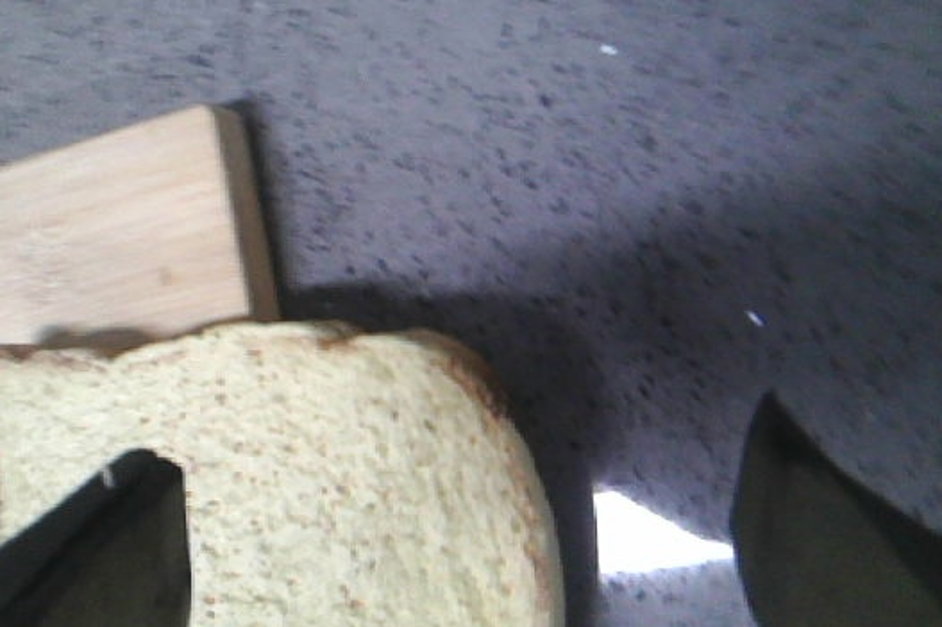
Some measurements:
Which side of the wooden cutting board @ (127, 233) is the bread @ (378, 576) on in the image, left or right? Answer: right
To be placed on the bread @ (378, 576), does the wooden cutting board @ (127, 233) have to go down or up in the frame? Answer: down
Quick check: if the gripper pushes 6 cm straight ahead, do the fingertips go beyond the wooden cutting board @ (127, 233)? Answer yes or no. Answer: no
